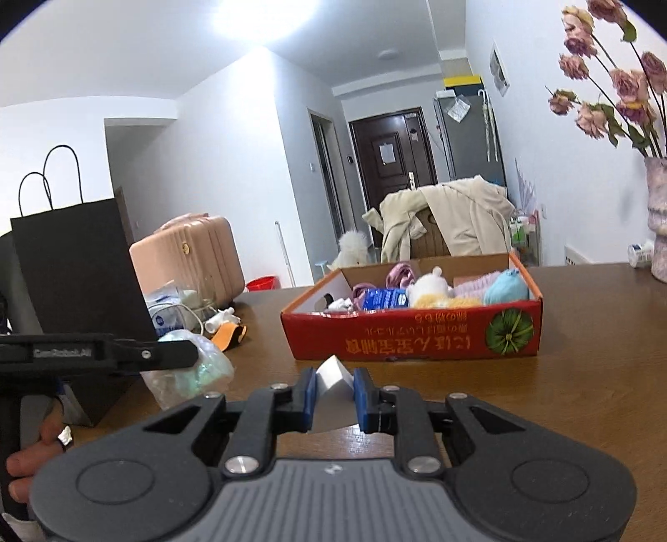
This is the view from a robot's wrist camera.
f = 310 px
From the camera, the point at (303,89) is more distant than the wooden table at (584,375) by 2.81 m.
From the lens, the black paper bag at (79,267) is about 0.36 m away.
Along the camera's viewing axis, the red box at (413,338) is 0.35 m out.
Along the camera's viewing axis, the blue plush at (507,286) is 0.32 m out.
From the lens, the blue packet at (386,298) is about 0.48 m away.
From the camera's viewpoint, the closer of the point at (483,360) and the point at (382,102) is the point at (483,360).
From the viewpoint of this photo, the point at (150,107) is 2.52 m away.
